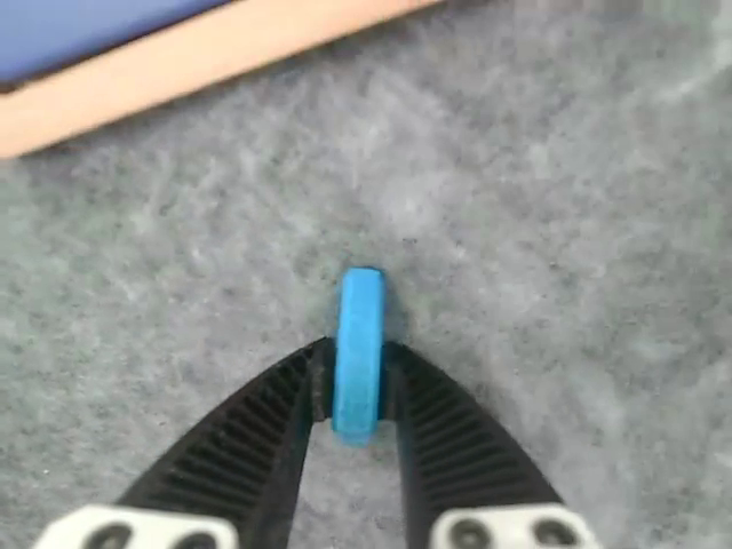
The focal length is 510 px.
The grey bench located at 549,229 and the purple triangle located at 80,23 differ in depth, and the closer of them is the purple triangle.
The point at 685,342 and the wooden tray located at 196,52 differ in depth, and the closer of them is the wooden tray located at 196,52.
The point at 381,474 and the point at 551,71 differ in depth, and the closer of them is the point at 551,71.
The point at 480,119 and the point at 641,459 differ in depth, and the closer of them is the point at 480,119.
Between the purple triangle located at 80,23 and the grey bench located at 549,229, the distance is 3.8 in.
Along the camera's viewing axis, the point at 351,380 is 4.3 in out.
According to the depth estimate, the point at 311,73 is 3.8 in from the camera.
